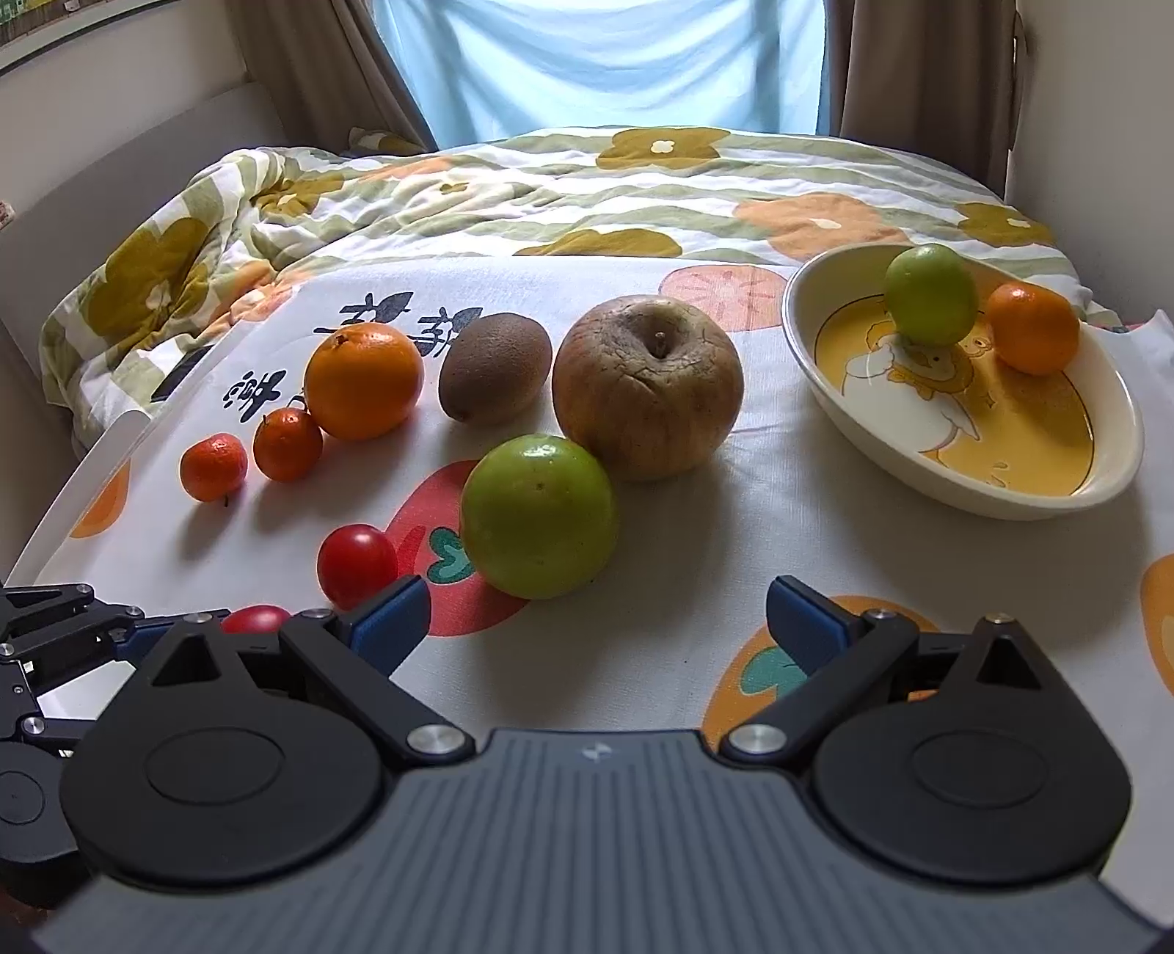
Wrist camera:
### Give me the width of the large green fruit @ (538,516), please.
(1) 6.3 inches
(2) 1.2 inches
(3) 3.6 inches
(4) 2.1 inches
(4)

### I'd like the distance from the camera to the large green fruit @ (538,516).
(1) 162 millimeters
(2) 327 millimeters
(1)

